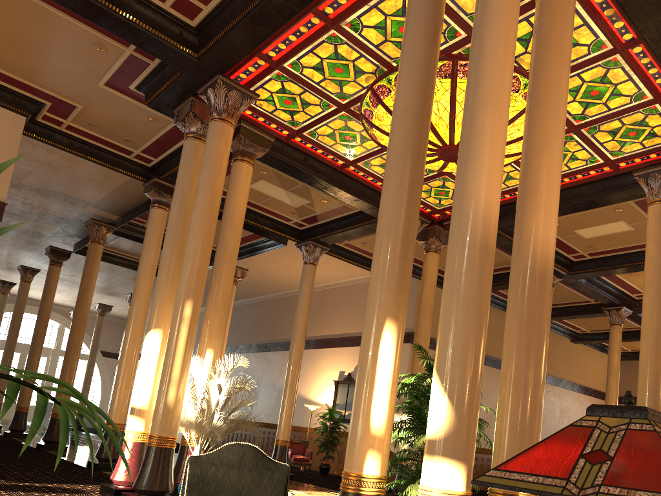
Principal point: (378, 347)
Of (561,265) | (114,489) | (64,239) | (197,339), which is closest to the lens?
(114,489)

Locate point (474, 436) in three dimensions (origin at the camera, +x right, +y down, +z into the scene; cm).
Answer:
(69, 60, 385)

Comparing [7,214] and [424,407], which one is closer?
[424,407]

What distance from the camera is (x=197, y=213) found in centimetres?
769

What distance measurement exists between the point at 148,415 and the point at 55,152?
7.35 meters

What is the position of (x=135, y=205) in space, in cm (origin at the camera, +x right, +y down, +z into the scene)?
(-612, -363, 1427)

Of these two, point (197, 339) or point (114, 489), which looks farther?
point (197, 339)

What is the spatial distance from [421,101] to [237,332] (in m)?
19.8

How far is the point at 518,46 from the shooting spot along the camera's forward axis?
6.99m

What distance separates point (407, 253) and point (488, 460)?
14821 mm

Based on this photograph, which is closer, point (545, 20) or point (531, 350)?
point (531, 350)

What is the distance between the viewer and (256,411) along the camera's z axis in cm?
2121

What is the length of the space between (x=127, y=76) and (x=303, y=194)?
4261 mm

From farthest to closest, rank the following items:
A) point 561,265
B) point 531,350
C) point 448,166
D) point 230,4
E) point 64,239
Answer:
1. point 64,239
2. point 561,265
3. point 448,166
4. point 230,4
5. point 531,350

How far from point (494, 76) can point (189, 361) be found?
520 cm

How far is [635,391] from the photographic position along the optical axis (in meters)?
24.5

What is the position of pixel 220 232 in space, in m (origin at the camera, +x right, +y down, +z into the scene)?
(-2.48, -1.84, 8.93)

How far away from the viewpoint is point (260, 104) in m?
8.92

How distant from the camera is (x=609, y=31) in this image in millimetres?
6535

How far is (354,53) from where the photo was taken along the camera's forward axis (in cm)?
746

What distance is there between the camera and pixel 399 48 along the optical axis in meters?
7.27

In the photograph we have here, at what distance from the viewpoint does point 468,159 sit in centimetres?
412

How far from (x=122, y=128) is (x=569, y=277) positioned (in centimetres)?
1083
